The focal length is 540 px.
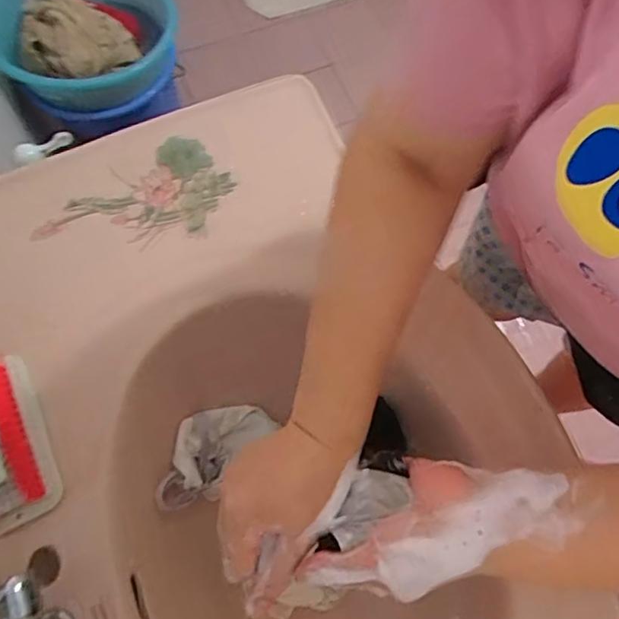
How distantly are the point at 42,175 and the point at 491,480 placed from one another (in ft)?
1.560

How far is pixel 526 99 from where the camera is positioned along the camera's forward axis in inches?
9.87

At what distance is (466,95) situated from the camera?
0.910 feet

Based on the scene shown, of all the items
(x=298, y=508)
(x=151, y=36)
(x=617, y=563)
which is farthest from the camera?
(x=151, y=36)

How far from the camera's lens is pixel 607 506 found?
293 millimetres

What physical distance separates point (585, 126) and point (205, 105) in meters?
0.408

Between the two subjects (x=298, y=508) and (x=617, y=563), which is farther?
(x=298, y=508)

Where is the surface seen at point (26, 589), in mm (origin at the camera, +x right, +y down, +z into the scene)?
(-196, 194, 408)

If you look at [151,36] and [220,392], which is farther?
[151,36]

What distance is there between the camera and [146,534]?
0.467 meters

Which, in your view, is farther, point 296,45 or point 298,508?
point 296,45

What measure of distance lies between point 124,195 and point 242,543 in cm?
33.1

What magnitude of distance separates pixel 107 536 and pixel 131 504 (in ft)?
0.091

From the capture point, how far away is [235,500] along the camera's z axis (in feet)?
1.155

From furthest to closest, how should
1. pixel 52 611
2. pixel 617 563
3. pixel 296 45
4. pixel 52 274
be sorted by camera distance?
pixel 296 45 → pixel 52 274 → pixel 52 611 → pixel 617 563

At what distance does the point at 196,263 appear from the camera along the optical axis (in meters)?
0.494

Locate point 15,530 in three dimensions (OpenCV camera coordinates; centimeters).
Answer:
(-22.4, 16.9, 44.8)

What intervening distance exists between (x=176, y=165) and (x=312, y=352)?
0.257m

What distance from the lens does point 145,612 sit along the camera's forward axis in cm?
44.3

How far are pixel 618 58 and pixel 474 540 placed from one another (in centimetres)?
25.4

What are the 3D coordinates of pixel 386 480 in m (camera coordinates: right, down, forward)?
(0.052, 0.111, 0.358)

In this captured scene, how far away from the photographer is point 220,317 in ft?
1.613

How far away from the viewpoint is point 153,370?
19.09 inches
